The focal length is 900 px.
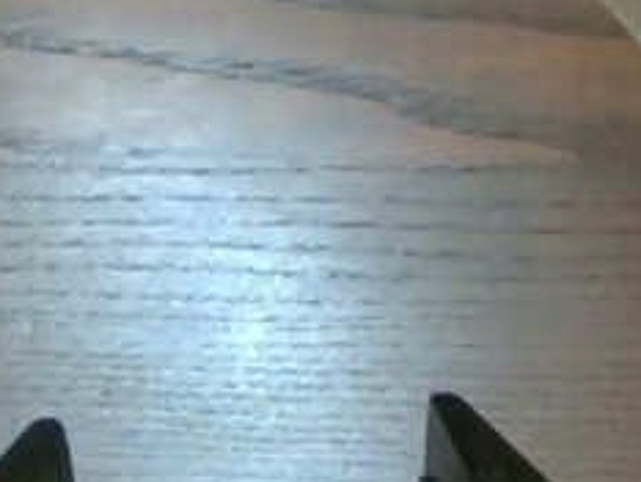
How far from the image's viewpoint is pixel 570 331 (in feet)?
0.602

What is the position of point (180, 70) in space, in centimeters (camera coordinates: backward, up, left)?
(-15.2, 3.0, 2.5)

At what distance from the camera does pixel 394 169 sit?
0.163 m

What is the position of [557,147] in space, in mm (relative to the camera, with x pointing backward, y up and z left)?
(-161, 17, -41)

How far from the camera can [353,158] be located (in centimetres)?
16.2

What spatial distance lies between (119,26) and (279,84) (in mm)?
29

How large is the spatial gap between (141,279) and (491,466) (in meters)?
0.109

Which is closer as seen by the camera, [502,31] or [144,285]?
[502,31]

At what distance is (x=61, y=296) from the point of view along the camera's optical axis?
0.584ft

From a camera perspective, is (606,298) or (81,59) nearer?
(81,59)

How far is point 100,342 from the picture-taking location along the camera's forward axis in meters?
0.185

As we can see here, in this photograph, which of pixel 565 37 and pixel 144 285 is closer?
pixel 565 37

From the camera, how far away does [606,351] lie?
18.6cm

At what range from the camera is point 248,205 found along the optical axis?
0.548 feet

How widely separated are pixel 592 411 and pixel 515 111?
7.1 cm

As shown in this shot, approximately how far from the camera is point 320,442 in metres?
0.199

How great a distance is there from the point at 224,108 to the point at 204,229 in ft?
0.085

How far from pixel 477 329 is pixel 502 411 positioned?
22mm

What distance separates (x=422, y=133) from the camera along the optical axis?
0.523 ft

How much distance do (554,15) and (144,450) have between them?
12.6 centimetres

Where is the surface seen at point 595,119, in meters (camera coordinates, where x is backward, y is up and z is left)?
(-0.158, 0.021, -0.047)
